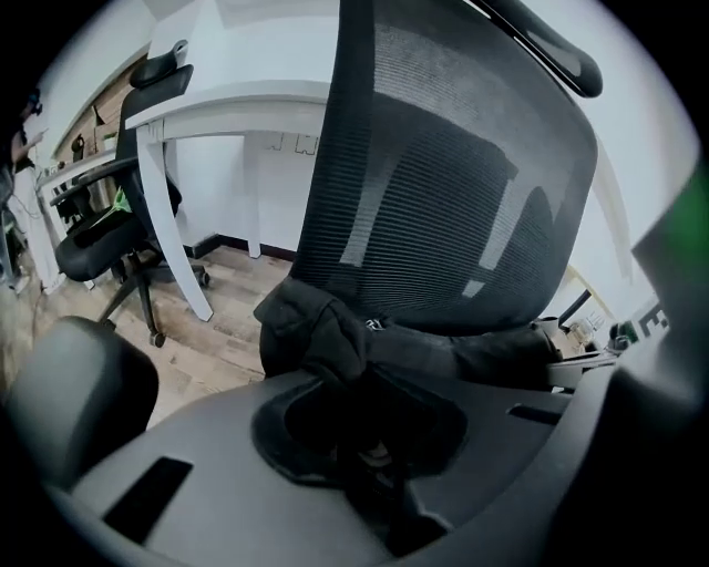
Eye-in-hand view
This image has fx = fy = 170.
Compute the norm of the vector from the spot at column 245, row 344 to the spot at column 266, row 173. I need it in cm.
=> The distance of the spot at column 245, row 344 from the spot at column 266, row 173 is about 76.4 cm.
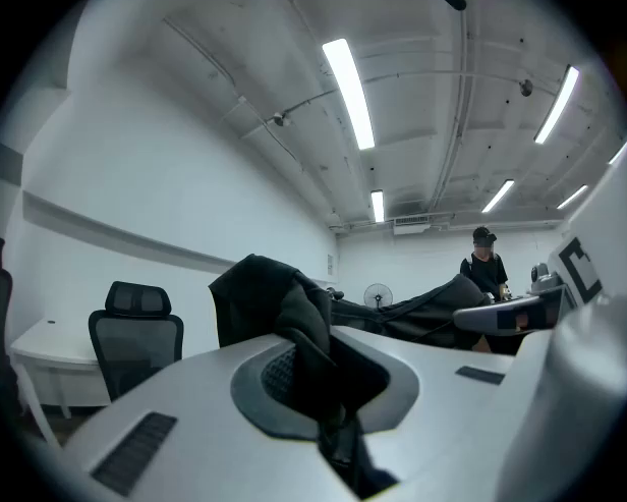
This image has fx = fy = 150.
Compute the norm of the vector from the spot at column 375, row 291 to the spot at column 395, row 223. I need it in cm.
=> The distance of the spot at column 375, row 291 from the spot at column 395, row 223 is about 162.9 cm.
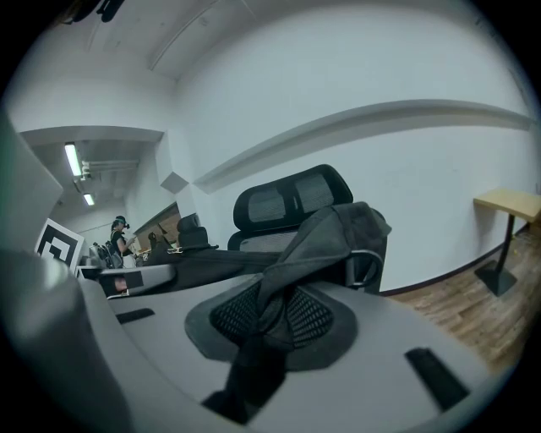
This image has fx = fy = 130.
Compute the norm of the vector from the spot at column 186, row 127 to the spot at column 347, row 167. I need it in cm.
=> The distance of the spot at column 186, row 127 from the spot at column 347, row 167 is about 153.0 cm.
